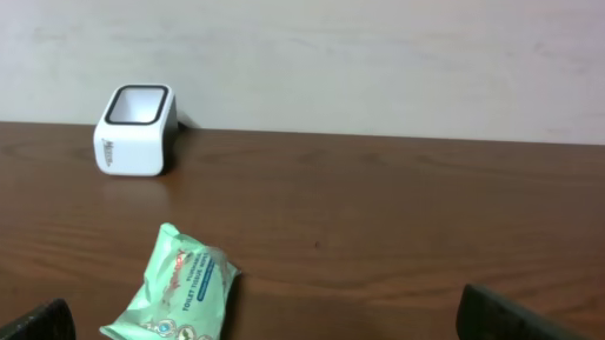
Operator: If a sensor reports each object's distance from the lens in meters, which reading would be higher, the packet at pixel <167, 326> or the white box-shaped barcode scanner at pixel <138, 125>?
Robot: the white box-shaped barcode scanner
Operator: Would the white box-shaped barcode scanner at pixel <138, 125> need a longer hook than the packet at pixel <167, 326> to pull it in to the camera?
Robot: yes
